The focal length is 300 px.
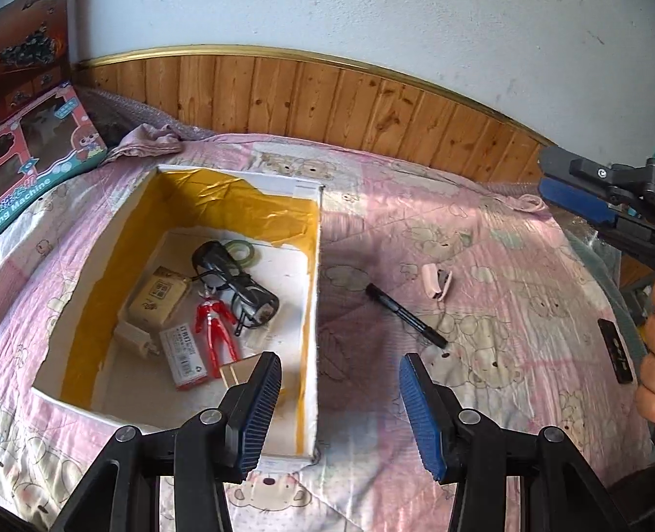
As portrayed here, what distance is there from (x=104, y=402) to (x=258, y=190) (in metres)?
0.32

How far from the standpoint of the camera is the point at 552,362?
38.5cm

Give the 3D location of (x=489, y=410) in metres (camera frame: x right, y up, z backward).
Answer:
(0.210, -0.186, -0.315)

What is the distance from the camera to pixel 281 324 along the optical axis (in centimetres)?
35.4

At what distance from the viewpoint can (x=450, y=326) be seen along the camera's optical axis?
1.315ft

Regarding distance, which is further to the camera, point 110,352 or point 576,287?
point 576,287

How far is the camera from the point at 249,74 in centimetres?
54.5

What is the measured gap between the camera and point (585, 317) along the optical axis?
1.597 ft

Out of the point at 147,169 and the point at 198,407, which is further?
the point at 147,169

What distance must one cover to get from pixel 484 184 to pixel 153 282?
0.81 m

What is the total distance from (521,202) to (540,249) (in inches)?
6.62

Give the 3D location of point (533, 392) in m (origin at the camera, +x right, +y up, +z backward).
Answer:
(0.309, -0.186, -0.342)

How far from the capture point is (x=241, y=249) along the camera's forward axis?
1.380ft

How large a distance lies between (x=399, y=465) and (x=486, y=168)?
742 mm

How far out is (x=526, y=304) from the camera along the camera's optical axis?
0.47 meters

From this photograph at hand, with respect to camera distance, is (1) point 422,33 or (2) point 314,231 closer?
(2) point 314,231

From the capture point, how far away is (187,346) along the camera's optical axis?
292 mm

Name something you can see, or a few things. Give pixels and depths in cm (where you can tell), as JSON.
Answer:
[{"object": "box", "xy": [313, 293]}, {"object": "black pen", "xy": [406, 314], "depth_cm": 38.9}]
